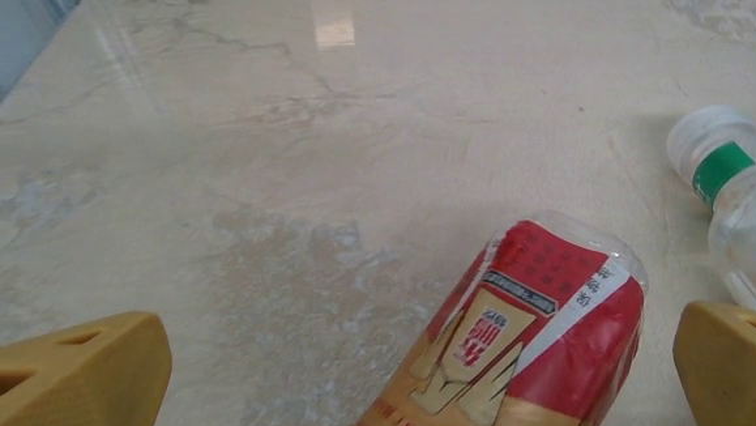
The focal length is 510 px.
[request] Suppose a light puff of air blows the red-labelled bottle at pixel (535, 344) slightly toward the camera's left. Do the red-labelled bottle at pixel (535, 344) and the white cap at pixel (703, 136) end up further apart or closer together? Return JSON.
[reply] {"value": "further apart"}
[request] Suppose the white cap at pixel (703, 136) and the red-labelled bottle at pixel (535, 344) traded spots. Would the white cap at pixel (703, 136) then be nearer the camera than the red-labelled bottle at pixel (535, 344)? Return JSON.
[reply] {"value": "yes"}
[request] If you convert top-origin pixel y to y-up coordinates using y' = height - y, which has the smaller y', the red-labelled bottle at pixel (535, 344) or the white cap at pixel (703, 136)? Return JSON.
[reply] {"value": "the red-labelled bottle"}
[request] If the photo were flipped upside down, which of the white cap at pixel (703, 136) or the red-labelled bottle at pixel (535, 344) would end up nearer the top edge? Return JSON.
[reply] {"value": "the red-labelled bottle"}
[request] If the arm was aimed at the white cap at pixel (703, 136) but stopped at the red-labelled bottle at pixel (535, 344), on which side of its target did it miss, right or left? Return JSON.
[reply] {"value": "left"}
